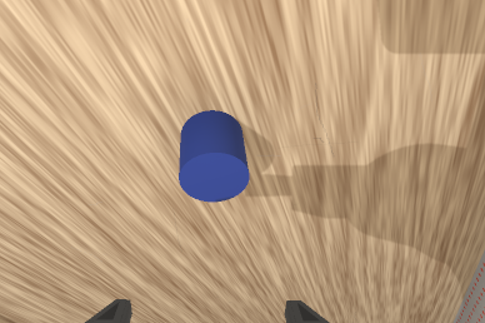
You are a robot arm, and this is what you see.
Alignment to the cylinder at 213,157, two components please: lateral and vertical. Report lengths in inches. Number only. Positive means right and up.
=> +0.1, +0.8
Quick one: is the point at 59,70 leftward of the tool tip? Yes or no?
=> Yes
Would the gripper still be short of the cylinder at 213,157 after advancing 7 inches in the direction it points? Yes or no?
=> No
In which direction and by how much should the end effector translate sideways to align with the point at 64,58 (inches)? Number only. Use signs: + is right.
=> -2.8
